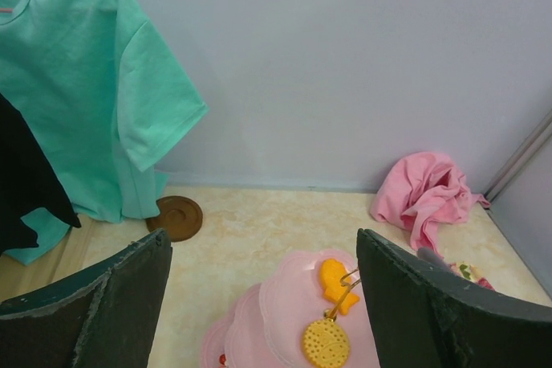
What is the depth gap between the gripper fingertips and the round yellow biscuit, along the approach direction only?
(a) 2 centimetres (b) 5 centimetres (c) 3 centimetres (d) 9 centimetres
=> c
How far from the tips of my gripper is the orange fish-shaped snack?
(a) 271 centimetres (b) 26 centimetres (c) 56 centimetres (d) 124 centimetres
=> b
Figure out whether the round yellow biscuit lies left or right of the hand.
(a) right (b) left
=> a
